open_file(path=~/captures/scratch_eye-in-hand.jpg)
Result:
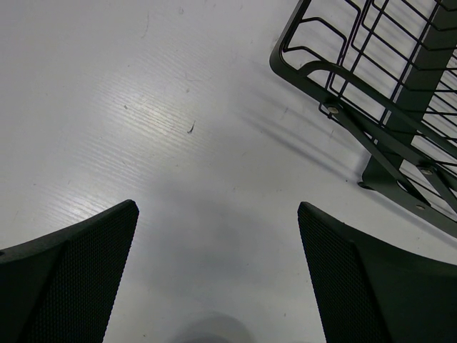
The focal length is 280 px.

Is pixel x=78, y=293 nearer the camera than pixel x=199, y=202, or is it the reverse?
From the camera's viewpoint, the closer of pixel x=78, y=293 and pixel x=199, y=202 is pixel x=78, y=293.
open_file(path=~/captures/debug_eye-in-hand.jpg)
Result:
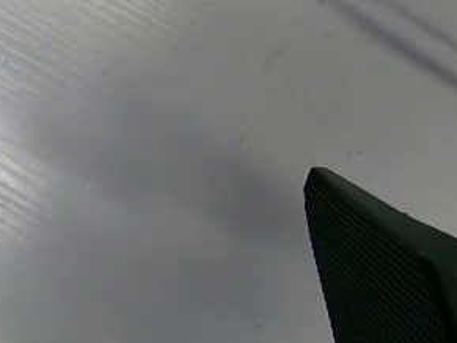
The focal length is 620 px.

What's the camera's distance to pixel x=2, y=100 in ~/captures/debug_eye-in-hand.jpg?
Measured from the camera, pixel x=2, y=100 in ~/captures/debug_eye-in-hand.jpg is 10.0 in away.
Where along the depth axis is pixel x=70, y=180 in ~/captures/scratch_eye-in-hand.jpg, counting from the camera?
From the lens, pixel x=70, y=180 in ~/captures/scratch_eye-in-hand.jpg is about 10.8 in away.
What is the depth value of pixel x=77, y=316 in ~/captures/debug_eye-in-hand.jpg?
The distance from the camera to pixel x=77, y=316 in ~/captures/debug_eye-in-hand.jpg is 11.0 in.
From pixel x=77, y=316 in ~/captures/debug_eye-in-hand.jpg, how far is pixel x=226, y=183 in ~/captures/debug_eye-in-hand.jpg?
The Euclidean distance from pixel x=77, y=316 in ~/captures/debug_eye-in-hand.jpg to pixel x=226, y=183 in ~/captures/debug_eye-in-hand.jpg measures 3.6 in.
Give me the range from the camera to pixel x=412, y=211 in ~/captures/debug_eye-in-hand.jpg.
The camera sees pixel x=412, y=211 in ~/captures/debug_eye-in-hand.jpg at a depth of 11.7 in.
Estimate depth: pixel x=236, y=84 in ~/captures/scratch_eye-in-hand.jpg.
Pixel x=236, y=84 in ~/captures/scratch_eye-in-hand.jpg appears at a camera distance of 12.0 in.
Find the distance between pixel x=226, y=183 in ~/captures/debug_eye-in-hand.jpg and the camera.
Looking through the camera, pixel x=226, y=183 in ~/captures/debug_eye-in-hand.jpg is about 11.0 in away.
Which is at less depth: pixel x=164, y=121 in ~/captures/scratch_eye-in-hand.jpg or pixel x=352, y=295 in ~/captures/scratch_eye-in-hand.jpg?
In the comparison between pixel x=164, y=121 in ~/captures/scratch_eye-in-hand.jpg and pixel x=352, y=295 in ~/captures/scratch_eye-in-hand.jpg, the closer to the camera is pixel x=352, y=295 in ~/captures/scratch_eye-in-hand.jpg.
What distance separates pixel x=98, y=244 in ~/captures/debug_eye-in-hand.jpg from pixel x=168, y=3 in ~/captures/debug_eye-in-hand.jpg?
The distance from pixel x=98, y=244 in ~/captures/debug_eye-in-hand.jpg to pixel x=168, y=3 in ~/captures/debug_eye-in-hand.jpg is 4.4 in.
